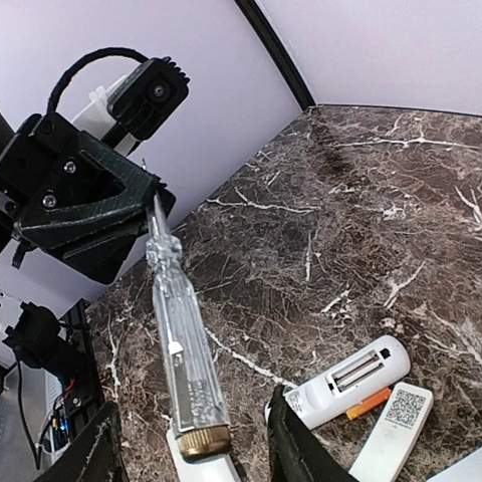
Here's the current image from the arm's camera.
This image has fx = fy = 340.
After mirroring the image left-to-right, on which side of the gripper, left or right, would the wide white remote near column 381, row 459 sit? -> Left.
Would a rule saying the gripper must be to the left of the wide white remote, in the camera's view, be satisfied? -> Yes.
